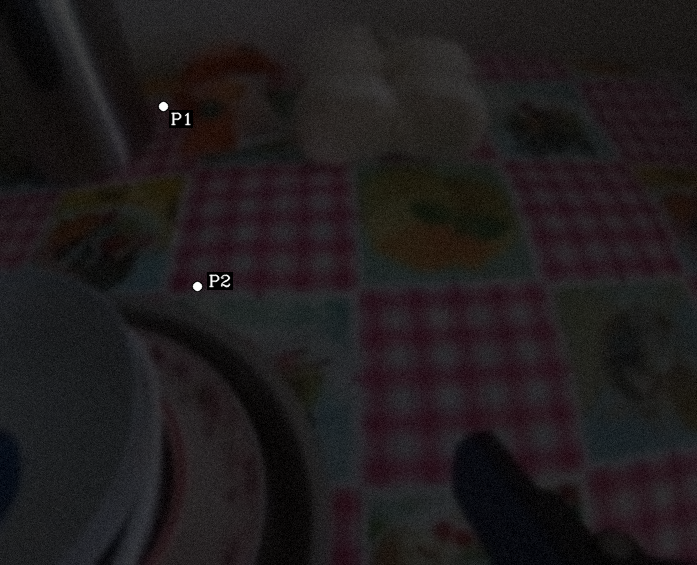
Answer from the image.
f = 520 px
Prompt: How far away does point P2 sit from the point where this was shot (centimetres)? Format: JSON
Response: {"value_cm": 32.5}

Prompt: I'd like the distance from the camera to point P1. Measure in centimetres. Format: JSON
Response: {"value_cm": 47.6}

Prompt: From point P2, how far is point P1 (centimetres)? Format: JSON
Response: {"value_cm": 25.0}

